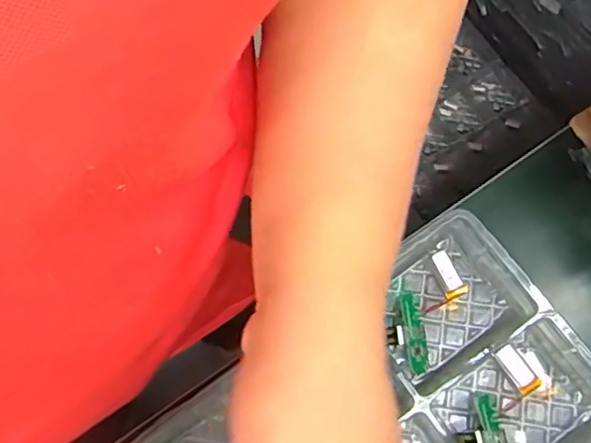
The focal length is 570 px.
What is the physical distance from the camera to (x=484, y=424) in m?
0.331

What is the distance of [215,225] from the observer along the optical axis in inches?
9.83

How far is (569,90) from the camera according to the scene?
1008 millimetres

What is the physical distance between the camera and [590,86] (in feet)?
3.167

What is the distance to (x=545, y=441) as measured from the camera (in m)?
0.338

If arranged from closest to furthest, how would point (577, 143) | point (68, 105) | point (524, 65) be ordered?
point (68, 105)
point (577, 143)
point (524, 65)

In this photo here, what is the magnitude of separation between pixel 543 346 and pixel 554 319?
0.037m

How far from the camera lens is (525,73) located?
1063 mm

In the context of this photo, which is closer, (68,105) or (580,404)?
(68,105)

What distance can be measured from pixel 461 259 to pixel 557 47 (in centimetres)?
77.2

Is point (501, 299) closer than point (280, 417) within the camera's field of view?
No

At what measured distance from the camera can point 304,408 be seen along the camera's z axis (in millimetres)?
172

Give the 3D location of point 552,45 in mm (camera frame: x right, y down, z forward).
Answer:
(448, -308, 987)

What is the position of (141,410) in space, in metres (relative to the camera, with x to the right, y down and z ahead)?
(-0.287, 0.353, 1.066)

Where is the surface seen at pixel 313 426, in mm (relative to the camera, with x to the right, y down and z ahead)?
(5, 61, 170)

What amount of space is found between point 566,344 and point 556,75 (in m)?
0.818

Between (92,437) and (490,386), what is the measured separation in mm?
866

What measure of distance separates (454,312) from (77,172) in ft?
0.986

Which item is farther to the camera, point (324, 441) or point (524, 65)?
point (524, 65)

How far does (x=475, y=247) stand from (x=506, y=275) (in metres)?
0.025

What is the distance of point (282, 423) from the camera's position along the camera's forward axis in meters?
0.170

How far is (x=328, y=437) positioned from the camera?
0.169m

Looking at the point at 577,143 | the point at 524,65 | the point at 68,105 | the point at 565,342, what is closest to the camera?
the point at 68,105
